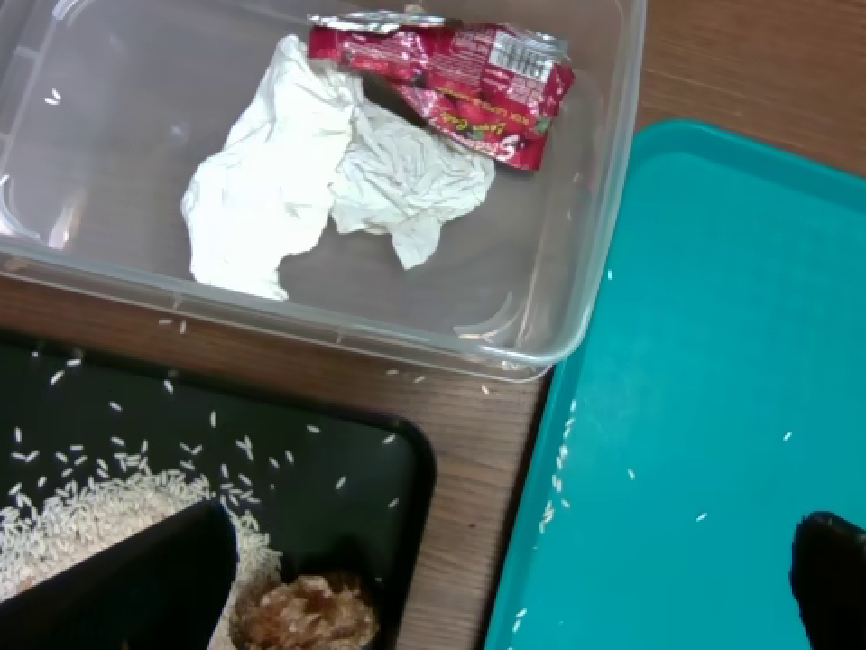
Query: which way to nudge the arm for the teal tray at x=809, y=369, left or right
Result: Right, as far as I can tell.
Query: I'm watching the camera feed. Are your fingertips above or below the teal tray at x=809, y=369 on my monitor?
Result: The fingertips appear below the teal tray at x=809, y=369 in the picture.
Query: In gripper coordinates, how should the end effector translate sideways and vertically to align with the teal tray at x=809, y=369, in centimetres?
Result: To line the gripper up with the teal tray at x=809, y=369 in its own frame, it should move 17.8 cm to the right and 10.6 cm down.
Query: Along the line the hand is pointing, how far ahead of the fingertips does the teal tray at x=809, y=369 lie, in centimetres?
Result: 23.5 cm.
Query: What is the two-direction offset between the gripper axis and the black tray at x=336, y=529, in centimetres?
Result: It's 9.2 cm to the left and 15.5 cm down in the gripper's frame.
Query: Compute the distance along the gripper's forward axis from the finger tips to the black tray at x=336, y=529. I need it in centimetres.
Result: The black tray at x=336, y=529 is 15.4 cm ahead.
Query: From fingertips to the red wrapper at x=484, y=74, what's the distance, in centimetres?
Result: Estimated at 27.8 cm.
